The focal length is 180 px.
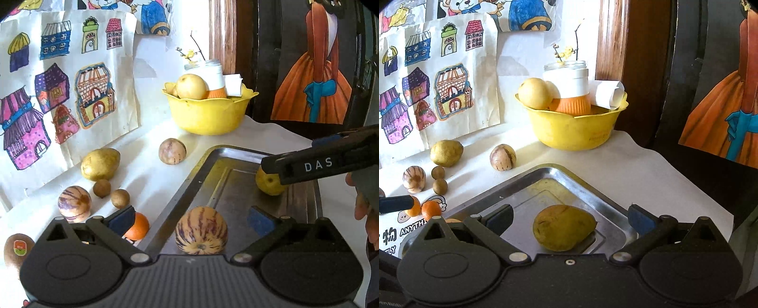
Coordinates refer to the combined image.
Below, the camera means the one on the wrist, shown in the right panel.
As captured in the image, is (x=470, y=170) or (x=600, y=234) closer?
(x=600, y=234)

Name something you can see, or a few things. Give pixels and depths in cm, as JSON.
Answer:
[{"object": "yellow-green pear", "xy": [564, 227], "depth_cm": 16.5}]

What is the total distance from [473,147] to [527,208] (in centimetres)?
21.2

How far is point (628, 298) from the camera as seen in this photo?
0.04m

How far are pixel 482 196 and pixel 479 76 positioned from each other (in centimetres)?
23.8

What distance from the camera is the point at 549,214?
173 millimetres

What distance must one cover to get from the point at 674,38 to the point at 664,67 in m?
0.11

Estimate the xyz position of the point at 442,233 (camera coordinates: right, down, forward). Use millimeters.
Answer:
(-60, 33, 63)

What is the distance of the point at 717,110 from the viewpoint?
1.430 feet

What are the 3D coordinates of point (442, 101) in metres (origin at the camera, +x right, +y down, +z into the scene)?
(-0.253, -0.121, 0.265)

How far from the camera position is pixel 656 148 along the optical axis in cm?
59.9

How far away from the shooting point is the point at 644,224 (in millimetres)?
99

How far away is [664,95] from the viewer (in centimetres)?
47.8

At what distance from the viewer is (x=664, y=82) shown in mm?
452

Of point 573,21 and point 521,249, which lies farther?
point 573,21

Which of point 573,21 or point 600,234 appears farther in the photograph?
point 573,21

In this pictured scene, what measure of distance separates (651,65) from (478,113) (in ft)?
1.46

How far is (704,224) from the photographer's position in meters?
0.07
